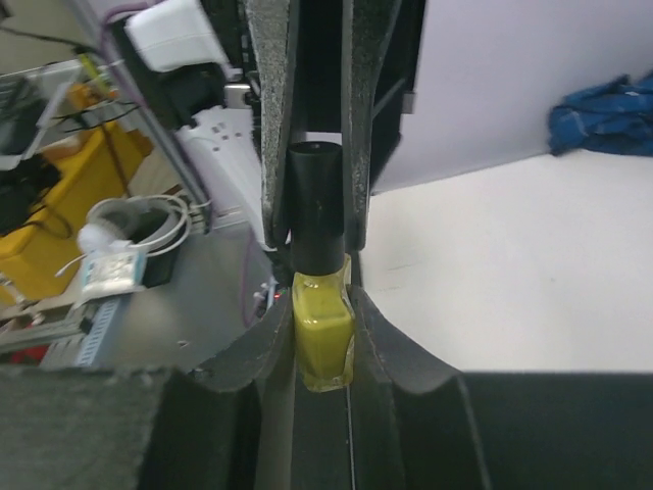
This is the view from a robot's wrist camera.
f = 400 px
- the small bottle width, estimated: 1.7cm
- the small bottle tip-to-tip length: 7.5cm
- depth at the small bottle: 11.5cm
